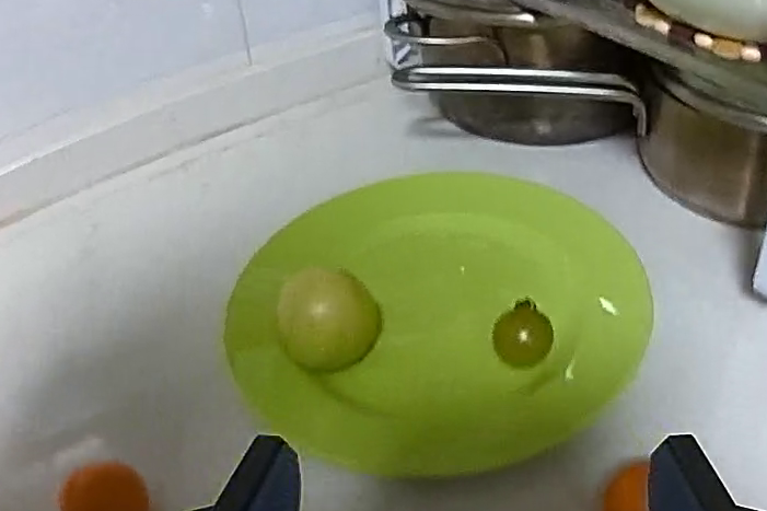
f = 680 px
**Question:** What is the distance between the orange at column 102, row 501 and the green plate at column 442, row 248, measured point to point (centimeters)? Just the number.
**Answer:** 23.4

**Question:** Let me know whether the green plate at column 442, row 248 exceeds 12 cm in width.
**Answer:** yes

**Question:** Between the orange at column 102, row 501 and the green plate at column 442, row 248, which is at greater depth?
**Answer:** green plate

